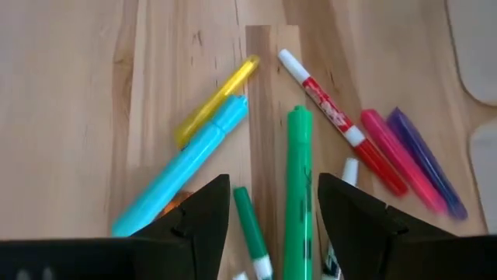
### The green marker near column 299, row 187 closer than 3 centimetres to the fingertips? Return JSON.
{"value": false}

